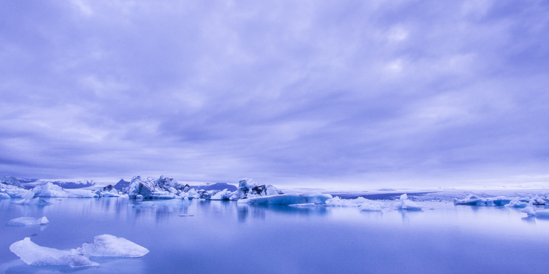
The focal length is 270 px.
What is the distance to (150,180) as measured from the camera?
36.0 m

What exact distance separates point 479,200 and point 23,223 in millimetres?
30465

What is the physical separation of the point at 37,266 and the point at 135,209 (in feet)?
40.2

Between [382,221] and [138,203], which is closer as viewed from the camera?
[382,221]

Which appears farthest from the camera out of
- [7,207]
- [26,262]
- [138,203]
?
[138,203]

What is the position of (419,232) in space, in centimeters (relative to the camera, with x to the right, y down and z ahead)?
(417, 277, 787)

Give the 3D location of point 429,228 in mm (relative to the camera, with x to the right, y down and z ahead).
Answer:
(4931, 2940, 8745)

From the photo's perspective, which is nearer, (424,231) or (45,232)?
(45,232)

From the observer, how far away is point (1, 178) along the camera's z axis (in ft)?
129

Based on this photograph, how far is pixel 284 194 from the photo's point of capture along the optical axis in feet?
82.3

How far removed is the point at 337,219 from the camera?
11.6 meters

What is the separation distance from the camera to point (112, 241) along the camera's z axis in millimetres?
4376

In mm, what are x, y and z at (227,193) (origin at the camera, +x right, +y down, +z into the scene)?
(-6390, 7673, 35287)

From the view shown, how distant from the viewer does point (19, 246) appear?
3735 mm

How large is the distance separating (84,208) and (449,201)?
36.3m

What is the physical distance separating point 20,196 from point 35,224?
75.5 feet

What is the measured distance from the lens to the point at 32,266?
3.48 m

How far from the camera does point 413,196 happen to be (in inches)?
1824

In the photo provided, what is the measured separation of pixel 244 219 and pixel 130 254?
7.11 metres

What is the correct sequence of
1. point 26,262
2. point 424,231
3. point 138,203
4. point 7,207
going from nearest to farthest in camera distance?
point 26,262, point 424,231, point 7,207, point 138,203

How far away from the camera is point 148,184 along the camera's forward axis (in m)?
33.8

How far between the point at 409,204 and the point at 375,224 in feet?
28.0

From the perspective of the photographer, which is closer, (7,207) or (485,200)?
(7,207)
